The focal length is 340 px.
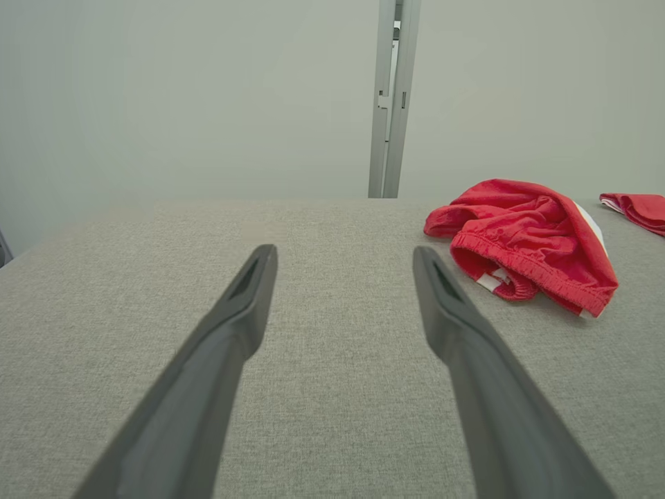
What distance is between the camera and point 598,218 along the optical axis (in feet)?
1.57

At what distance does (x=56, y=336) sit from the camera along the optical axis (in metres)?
0.27

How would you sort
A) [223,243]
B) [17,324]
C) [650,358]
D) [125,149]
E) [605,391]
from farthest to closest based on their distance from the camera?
1. [125,149]
2. [223,243]
3. [17,324]
4. [650,358]
5. [605,391]

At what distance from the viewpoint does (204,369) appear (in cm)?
6.8

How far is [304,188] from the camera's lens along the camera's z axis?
84.3 cm

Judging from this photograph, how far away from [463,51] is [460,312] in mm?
796

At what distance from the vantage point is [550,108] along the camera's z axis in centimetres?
76.3

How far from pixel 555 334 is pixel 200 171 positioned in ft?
2.55

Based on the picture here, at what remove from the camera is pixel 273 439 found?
212 millimetres

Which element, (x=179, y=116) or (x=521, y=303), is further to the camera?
(x=179, y=116)

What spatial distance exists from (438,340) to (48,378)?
29.0cm

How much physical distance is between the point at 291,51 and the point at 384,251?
53.7 centimetres

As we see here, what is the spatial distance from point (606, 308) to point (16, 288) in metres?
0.58

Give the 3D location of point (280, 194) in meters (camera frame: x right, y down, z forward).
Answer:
(-0.133, -0.141, 0.849)

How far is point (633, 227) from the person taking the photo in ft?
1.49

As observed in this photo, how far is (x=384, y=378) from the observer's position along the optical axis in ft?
0.81

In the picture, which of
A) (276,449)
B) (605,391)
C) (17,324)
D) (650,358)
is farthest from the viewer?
(17,324)

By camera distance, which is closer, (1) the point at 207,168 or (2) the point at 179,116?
(2) the point at 179,116

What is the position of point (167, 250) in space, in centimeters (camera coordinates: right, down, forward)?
(-18.9, 0.1, 38.4)

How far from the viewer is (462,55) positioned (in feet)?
2.30

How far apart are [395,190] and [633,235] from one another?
1.644ft

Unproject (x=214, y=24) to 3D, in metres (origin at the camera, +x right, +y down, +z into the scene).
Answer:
(-0.239, -0.456, 0.654)
